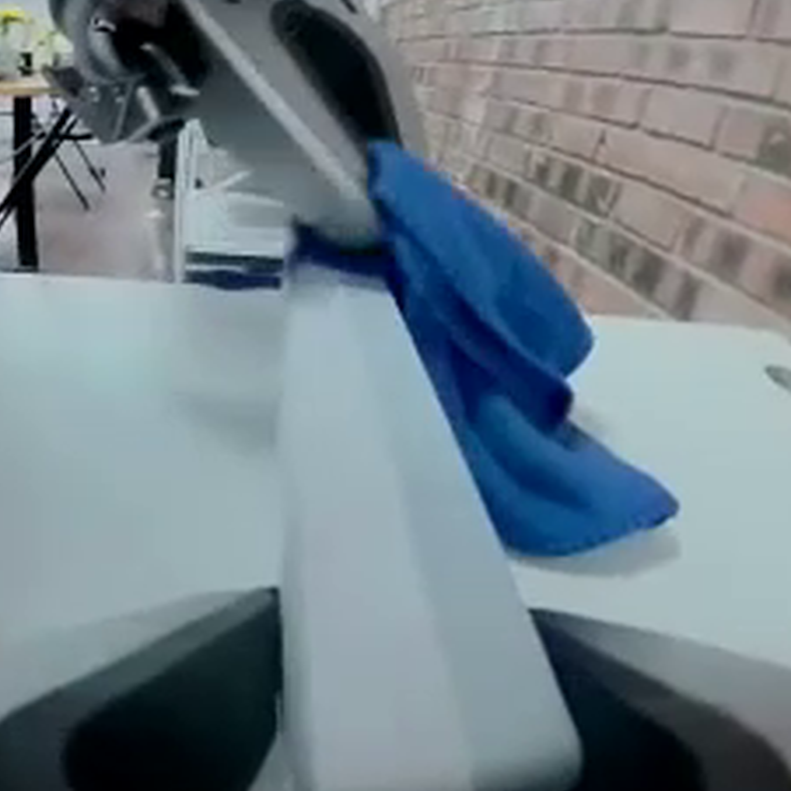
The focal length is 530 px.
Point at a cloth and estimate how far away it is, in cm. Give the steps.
Location: (491, 365)
Edges: (405, 148), (601, 547)
Size in pixels = √((601 - 405)² + (547 - 148)²) = 445 px
True size ≈ 14.0 cm
Depth = focal length × true size / size in pixels = 530 × 14.0 / 445 = 16.7 cm
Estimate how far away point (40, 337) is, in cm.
19.5
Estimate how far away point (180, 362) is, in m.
0.201
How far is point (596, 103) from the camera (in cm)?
67.3
